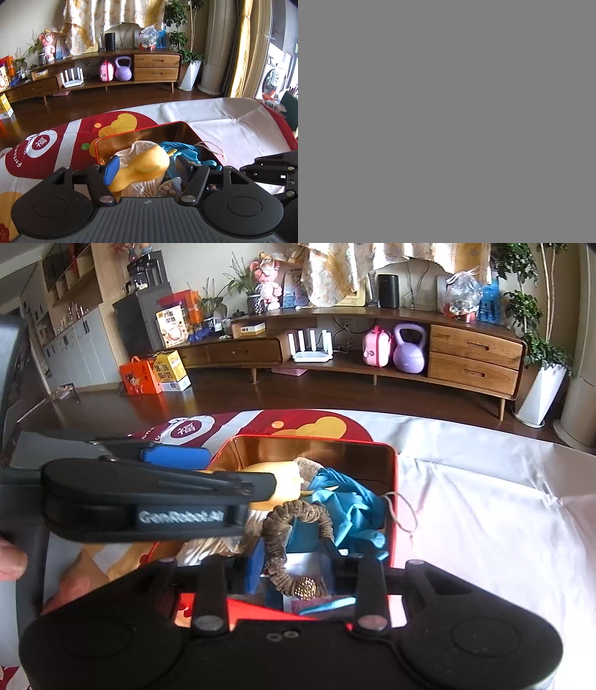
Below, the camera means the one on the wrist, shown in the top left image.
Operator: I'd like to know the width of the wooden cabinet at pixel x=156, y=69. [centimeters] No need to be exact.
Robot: 14 centimeters.
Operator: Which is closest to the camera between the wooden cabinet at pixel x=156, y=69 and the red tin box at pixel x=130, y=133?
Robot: The red tin box.
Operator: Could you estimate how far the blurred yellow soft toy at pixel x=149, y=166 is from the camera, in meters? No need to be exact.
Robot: 0.17 meters.
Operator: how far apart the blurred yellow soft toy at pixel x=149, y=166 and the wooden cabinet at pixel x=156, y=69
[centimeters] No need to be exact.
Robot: 136 centimeters.
